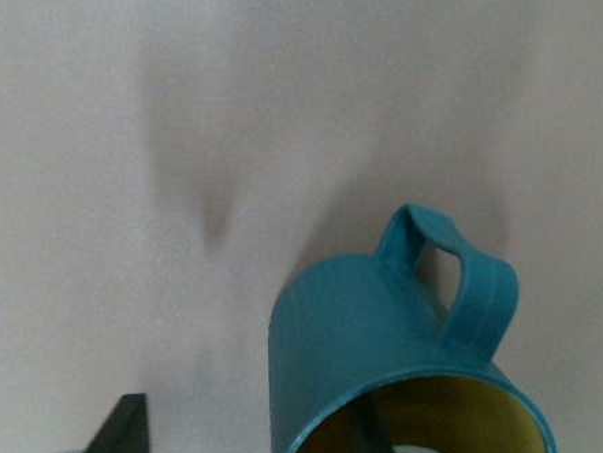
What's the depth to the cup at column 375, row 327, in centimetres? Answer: 15.5 centimetres
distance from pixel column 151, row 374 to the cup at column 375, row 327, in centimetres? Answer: 11.9 centimetres
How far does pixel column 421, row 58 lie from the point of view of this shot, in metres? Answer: 0.201 metres
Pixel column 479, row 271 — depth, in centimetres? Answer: 14.1 centimetres
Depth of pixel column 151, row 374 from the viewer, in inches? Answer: 9.0 inches
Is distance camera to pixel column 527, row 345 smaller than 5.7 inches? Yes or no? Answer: no
